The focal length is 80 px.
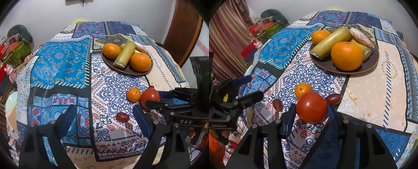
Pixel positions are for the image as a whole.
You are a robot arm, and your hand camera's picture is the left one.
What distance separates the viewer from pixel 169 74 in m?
0.25

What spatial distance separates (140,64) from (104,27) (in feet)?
1.47

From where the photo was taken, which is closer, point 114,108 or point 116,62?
point 114,108

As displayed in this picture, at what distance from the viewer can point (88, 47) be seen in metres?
0.29

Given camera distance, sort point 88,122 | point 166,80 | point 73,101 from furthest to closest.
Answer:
point 166,80 → point 73,101 → point 88,122

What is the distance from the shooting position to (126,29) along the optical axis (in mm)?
457

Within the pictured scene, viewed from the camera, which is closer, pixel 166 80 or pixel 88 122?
pixel 88 122

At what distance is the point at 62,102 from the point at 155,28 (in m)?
2.14

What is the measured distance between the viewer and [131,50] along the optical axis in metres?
0.23

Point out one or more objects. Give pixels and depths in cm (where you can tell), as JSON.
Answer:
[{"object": "grape", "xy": [122, 117], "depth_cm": 14.4}, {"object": "wooden door", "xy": [182, 32]}]

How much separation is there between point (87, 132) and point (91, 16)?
1.40m

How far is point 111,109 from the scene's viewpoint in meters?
0.17

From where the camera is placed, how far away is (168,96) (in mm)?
146

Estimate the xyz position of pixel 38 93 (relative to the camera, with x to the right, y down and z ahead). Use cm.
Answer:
(-19.3, 3.0, 17.7)

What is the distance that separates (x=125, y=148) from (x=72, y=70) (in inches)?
9.72

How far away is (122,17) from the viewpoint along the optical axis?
1010 millimetres

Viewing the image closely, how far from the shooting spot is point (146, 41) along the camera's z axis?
1.409ft

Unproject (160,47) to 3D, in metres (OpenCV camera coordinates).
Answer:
(0.343, -0.229, 0.374)
